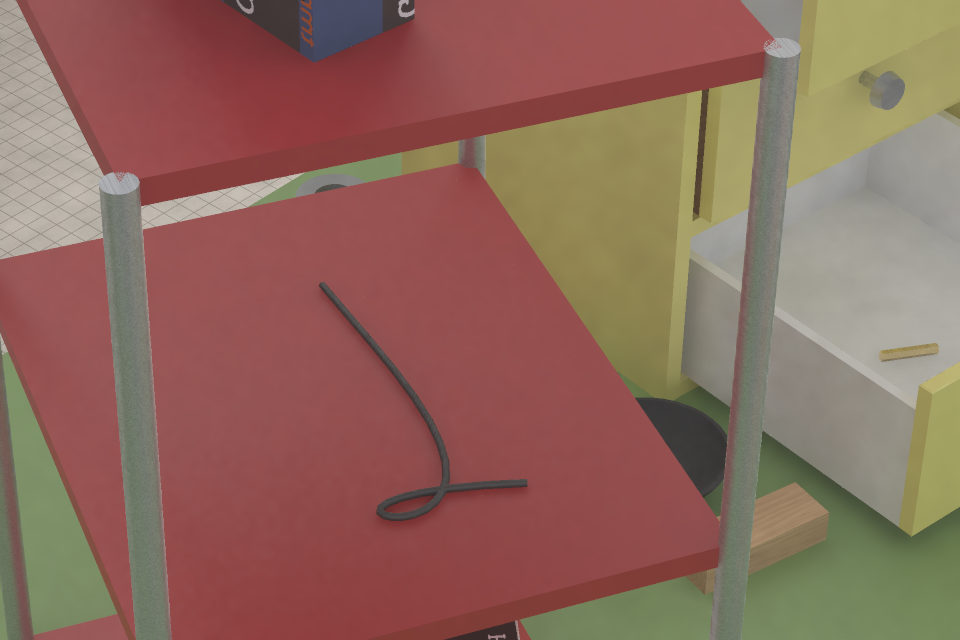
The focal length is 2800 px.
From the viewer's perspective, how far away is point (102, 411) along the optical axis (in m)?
1.51

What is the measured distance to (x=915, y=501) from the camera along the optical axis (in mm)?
1864

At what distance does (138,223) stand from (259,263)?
44.9cm

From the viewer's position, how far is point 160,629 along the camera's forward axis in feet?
4.29

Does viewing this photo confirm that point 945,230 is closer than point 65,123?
Yes

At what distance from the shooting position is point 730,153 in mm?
1895

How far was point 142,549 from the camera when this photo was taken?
1.27 meters

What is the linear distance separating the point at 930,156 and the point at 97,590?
0.72 m

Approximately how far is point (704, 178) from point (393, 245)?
13.55 inches

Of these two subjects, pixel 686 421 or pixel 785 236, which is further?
pixel 785 236

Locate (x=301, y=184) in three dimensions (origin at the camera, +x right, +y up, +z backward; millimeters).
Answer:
(-142, 107, -2224)

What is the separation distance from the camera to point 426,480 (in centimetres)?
146.9

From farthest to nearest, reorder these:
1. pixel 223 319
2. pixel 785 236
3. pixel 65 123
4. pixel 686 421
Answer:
pixel 65 123, pixel 785 236, pixel 686 421, pixel 223 319

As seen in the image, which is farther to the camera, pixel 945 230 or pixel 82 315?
pixel 945 230

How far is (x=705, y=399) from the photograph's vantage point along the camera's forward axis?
2.02m

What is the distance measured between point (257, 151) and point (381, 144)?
0.06 m

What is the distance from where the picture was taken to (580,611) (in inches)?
72.53

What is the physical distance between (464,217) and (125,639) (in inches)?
14.56

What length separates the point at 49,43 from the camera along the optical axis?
49.02 inches

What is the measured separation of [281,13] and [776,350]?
0.76m

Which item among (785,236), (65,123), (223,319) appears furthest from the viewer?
(65,123)

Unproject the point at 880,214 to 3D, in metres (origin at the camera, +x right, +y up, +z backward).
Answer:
(0.311, 0.082, -2.175)

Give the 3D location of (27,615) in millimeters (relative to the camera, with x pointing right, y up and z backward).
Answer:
(-286, -187, -1776)
